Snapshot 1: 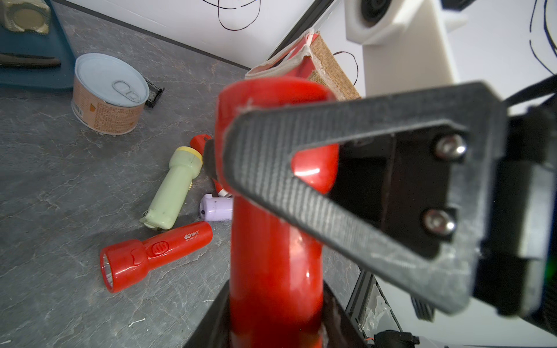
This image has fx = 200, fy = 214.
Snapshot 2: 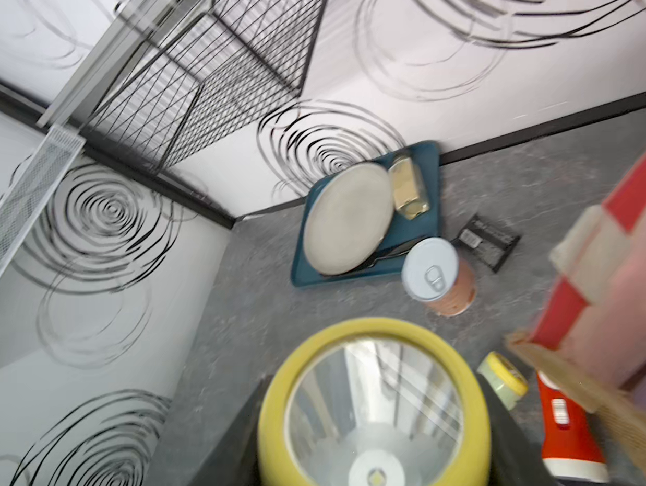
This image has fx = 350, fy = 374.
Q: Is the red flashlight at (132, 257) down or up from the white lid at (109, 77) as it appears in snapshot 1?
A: down
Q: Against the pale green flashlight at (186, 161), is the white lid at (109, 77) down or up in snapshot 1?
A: up
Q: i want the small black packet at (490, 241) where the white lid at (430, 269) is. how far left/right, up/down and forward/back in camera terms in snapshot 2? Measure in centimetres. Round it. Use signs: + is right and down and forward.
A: [-8, 3, -2]
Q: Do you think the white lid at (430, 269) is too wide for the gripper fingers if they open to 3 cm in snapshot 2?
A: yes
